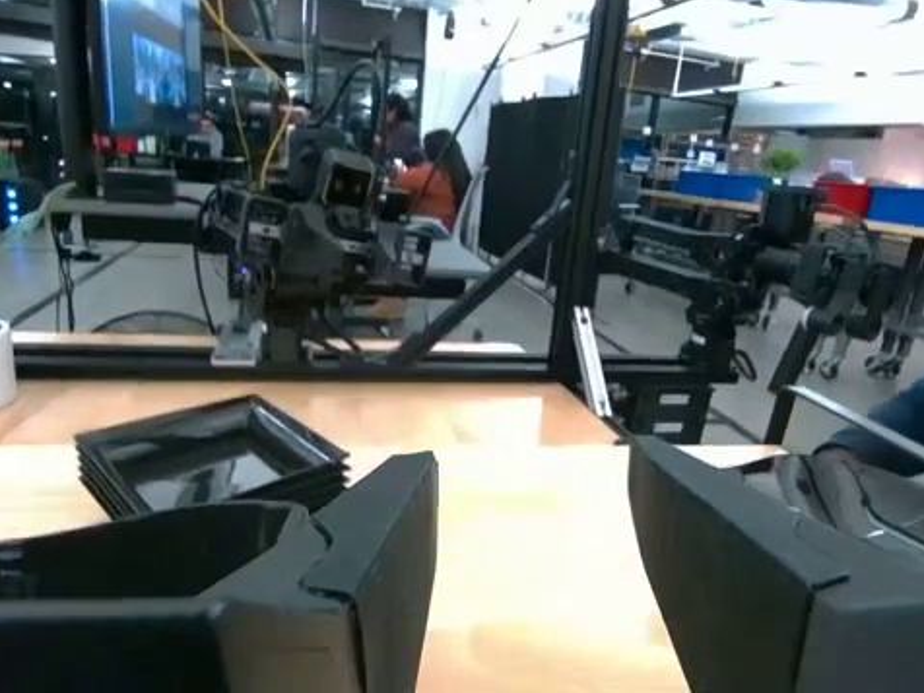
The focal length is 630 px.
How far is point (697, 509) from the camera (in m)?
0.079
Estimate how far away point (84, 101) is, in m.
1.017
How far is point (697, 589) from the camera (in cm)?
8.0
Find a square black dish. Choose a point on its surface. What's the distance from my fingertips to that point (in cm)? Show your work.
Where the fingertips would meet: at (527, 459), depth ≈ 11.0 cm
Square black dish: at (220, 451), depth ≈ 21.9 cm
Forward = object depth - fingertip depth = 21.9 - 11.0 = 10.9 cm
Right of the fingertips ≈ -9.7 cm
Down from the fingertips ≈ 1.6 cm
Distance = sqrt(forward^2 + right^2 + down^2) = sqrt(10.9^2 + (-9.7)^2 + 1.6^2) = 14.7 cm
